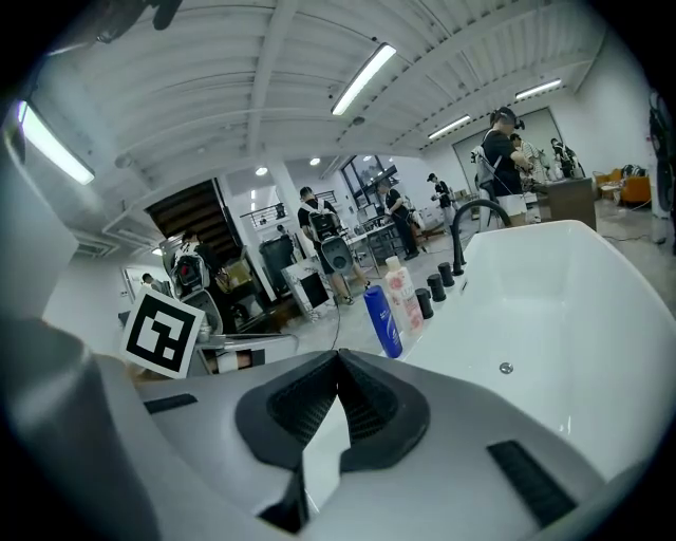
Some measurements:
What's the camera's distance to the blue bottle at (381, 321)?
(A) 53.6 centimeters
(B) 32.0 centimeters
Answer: (B)
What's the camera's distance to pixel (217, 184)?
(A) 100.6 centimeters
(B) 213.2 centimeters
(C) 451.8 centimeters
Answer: (B)
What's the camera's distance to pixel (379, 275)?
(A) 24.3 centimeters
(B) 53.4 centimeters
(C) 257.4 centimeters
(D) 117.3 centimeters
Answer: (C)
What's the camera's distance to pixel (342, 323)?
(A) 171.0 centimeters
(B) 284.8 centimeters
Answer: (A)
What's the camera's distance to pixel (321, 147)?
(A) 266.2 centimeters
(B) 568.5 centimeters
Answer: (A)
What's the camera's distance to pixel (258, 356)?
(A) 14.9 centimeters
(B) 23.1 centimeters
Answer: (A)
